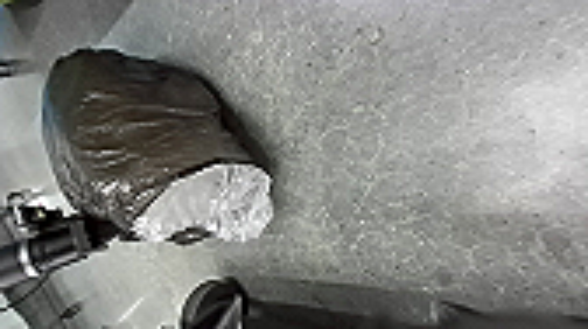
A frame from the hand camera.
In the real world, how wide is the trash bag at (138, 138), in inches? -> about 10.0 inches
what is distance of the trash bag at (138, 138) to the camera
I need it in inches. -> about 15.1 inches
